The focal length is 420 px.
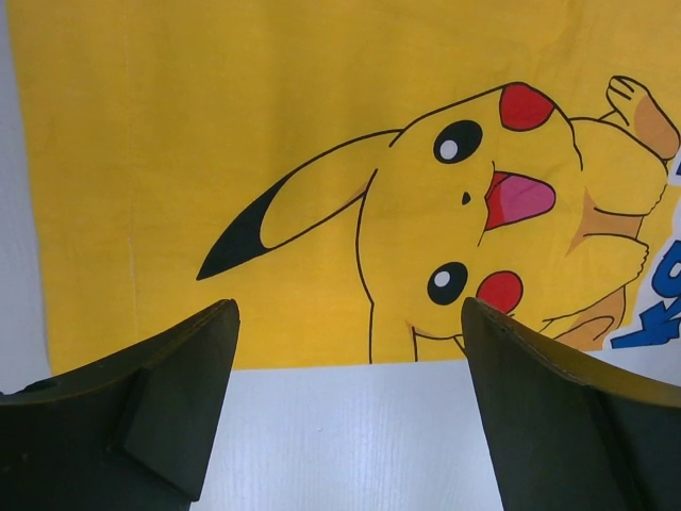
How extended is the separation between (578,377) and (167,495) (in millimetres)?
92

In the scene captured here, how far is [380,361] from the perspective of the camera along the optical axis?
27.3 centimetres

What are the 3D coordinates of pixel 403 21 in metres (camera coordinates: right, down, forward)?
(0.029, -0.118, 0.207)

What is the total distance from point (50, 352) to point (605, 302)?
363 mm

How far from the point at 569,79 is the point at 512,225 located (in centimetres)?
9.0

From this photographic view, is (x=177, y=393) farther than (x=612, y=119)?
No

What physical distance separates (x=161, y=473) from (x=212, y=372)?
3.4 centimetres

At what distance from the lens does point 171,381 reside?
3.74 inches

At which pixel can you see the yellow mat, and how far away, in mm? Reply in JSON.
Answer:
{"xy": [161, 160], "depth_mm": 199}

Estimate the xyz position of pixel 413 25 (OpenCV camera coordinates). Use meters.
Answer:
(0.034, -0.117, 0.209)

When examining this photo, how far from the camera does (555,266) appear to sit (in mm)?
284

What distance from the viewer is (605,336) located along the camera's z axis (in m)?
0.321

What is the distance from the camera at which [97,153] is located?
19.1cm

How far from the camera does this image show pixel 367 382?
276mm

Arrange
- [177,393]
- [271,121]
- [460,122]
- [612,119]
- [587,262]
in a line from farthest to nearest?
[587,262]
[612,119]
[460,122]
[271,121]
[177,393]

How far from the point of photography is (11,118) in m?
0.178

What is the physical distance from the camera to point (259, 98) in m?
0.202

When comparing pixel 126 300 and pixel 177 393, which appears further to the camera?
pixel 126 300
